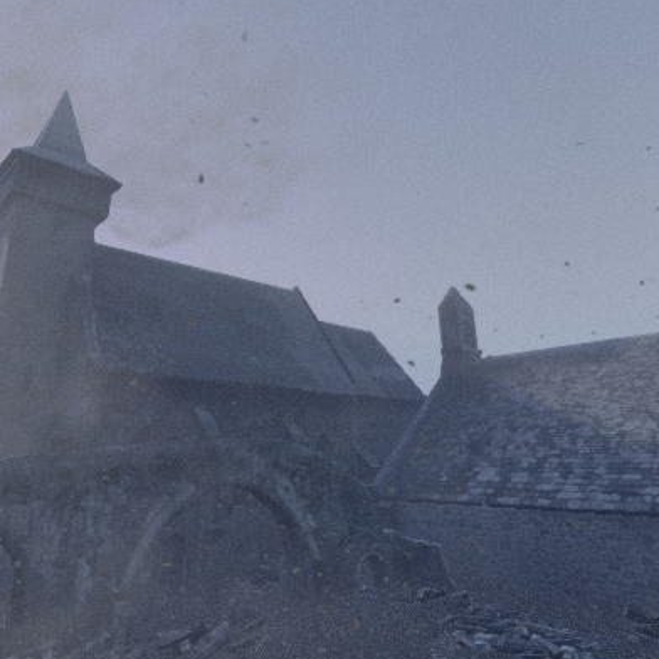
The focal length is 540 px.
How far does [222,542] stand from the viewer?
1887 cm

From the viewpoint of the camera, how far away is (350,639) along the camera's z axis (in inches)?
526

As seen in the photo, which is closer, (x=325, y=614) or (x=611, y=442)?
(x=325, y=614)

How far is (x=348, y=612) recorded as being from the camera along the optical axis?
15895mm

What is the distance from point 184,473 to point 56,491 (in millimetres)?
3313

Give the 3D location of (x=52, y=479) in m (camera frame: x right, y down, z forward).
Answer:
(-6.67, 3.53, 13.11)

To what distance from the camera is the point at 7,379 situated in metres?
18.2

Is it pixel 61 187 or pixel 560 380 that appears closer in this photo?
pixel 61 187

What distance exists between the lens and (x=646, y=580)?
17.2 metres

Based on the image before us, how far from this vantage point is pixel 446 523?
2194cm

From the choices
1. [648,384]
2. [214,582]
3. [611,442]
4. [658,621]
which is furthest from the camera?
[648,384]

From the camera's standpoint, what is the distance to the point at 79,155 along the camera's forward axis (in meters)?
22.1

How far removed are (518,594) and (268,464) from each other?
8.61 meters

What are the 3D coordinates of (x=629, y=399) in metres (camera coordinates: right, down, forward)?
(10.93, 2.39, 21.12)

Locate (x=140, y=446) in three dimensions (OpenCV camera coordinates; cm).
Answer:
(-520, 310, 1491)

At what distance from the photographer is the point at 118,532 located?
1399 cm

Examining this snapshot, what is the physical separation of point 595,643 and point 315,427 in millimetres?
12784

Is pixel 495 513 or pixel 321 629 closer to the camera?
pixel 321 629

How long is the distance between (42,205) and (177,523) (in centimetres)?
1287

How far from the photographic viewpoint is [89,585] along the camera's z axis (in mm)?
13359

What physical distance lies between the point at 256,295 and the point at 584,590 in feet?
59.2

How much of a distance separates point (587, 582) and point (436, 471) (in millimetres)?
6553

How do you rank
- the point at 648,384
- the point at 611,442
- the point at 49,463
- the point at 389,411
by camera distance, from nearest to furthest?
the point at 49,463, the point at 611,442, the point at 648,384, the point at 389,411
